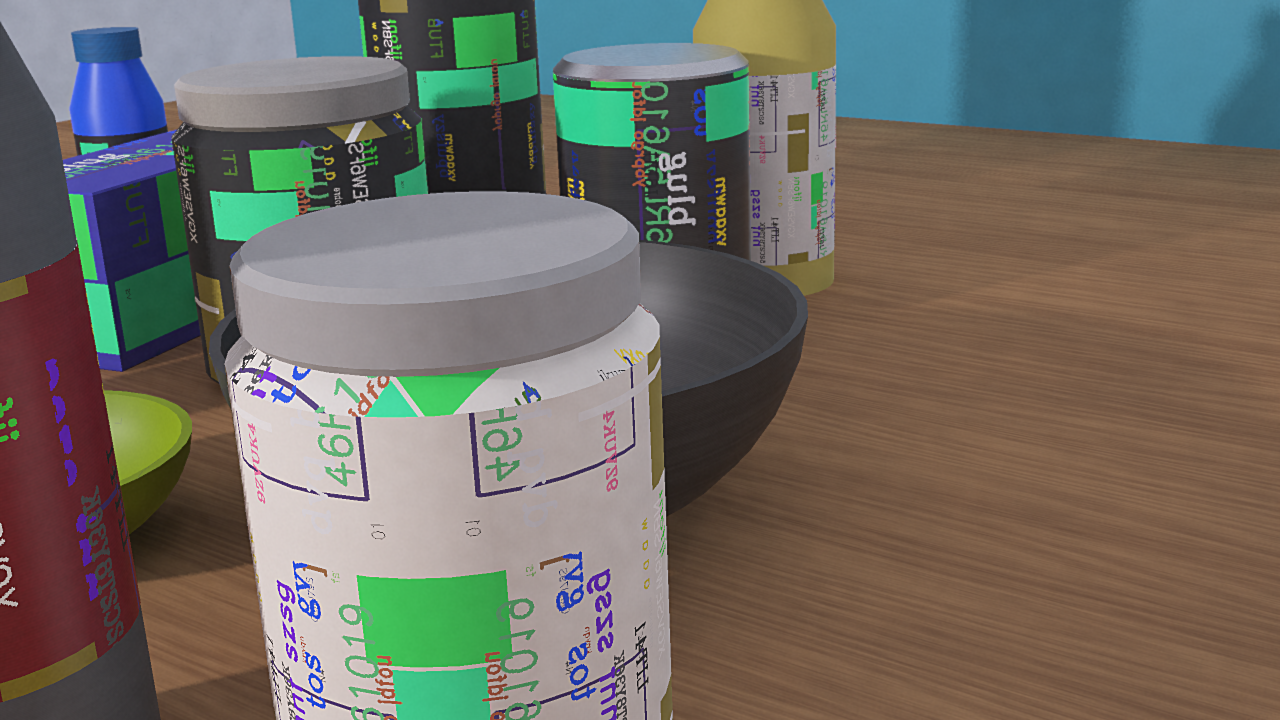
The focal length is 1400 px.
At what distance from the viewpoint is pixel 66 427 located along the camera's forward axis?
0.826ft

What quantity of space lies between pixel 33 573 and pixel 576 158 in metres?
0.30

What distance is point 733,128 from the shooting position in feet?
1.69

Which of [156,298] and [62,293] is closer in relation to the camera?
[62,293]

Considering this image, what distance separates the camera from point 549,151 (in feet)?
3.06

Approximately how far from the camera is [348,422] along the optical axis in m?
0.23

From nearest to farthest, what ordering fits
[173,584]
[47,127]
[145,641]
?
[47,127], [145,641], [173,584]

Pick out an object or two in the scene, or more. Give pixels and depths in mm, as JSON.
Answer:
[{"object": "jar", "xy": [454, 461], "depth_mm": 228}]

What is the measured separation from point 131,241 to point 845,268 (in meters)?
0.31

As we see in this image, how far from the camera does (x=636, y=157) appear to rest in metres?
0.51

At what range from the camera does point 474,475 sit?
0.752ft

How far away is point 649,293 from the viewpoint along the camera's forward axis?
0.47 m

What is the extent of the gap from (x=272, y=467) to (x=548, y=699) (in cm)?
6.3

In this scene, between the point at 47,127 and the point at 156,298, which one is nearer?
the point at 47,127

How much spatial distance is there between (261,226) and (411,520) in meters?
0.27

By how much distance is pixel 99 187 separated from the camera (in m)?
0.53

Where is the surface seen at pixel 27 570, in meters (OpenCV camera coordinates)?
(-0.108, 0.037, 0.249)

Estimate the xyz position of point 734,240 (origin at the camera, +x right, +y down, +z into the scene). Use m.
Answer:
(0.036, -0.045, 0.529)
